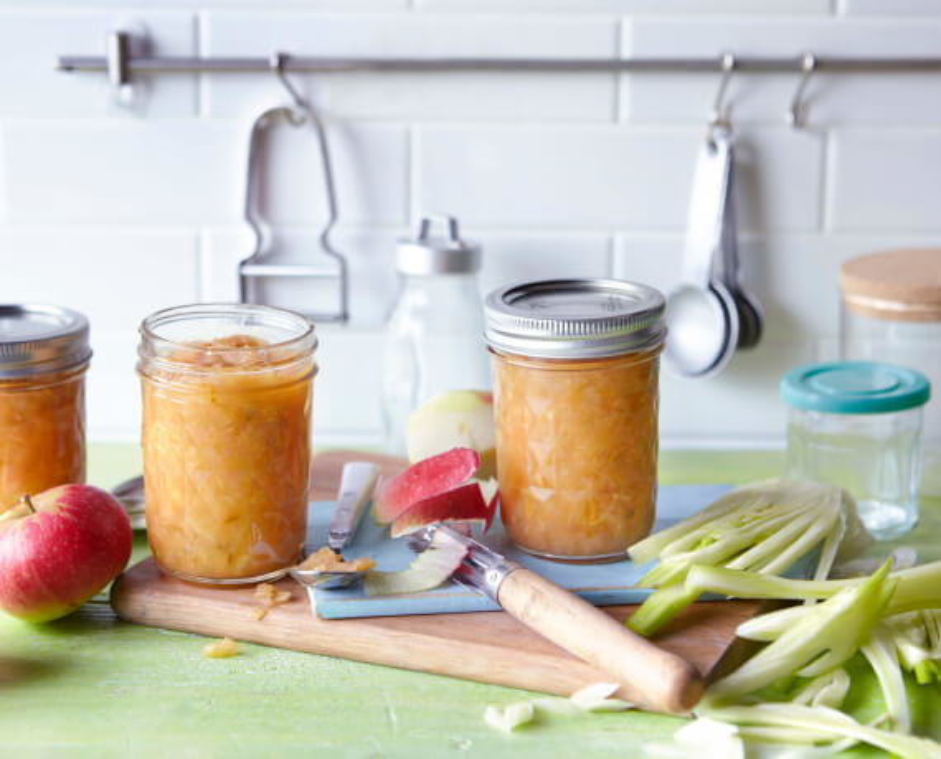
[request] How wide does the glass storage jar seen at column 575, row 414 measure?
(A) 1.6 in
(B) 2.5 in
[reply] (B)
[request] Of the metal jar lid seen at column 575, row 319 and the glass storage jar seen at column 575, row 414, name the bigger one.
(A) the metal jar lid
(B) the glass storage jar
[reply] (B)
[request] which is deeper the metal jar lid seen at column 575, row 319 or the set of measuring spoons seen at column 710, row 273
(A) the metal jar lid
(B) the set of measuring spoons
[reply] (B)
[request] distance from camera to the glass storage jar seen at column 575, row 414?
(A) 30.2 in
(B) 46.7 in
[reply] (A)
